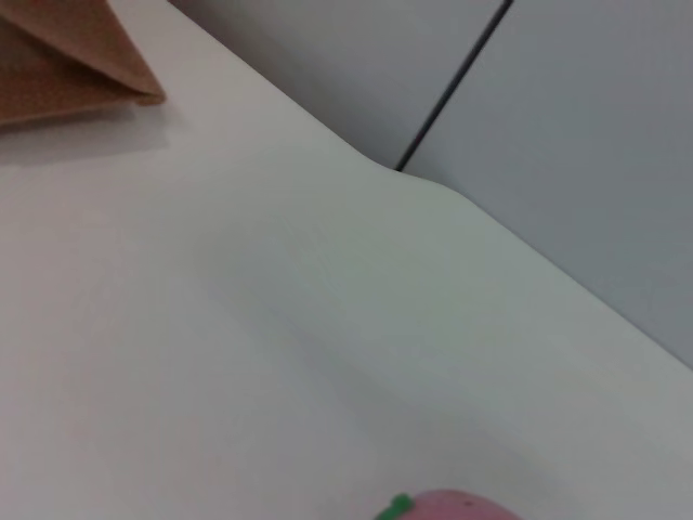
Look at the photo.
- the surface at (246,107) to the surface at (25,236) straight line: 13 centimetres.
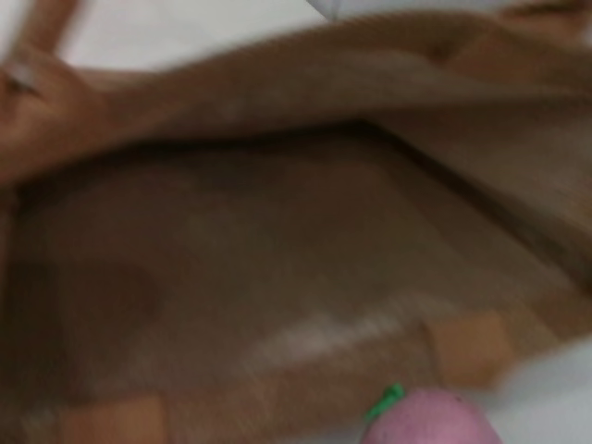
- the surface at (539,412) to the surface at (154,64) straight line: 35 centimetres.
